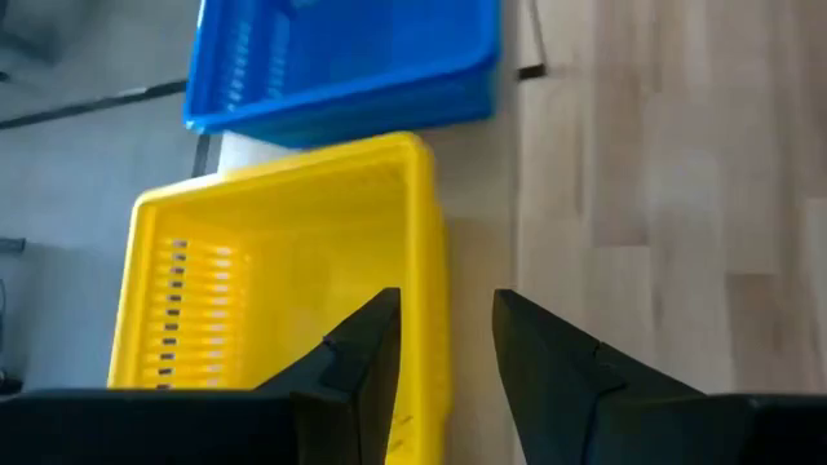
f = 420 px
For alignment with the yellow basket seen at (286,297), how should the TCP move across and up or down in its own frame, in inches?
left: 3.5 inches; down: 2.5 inches
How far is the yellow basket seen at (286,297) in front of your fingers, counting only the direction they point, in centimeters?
approximately 12.5 centimeters
